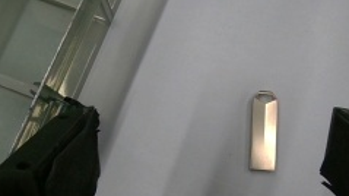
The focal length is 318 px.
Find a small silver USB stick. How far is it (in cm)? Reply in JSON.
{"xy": [263, 131], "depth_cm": 15.3}
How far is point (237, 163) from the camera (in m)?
0.15
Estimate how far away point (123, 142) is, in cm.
15.4
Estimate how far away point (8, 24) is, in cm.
16.0
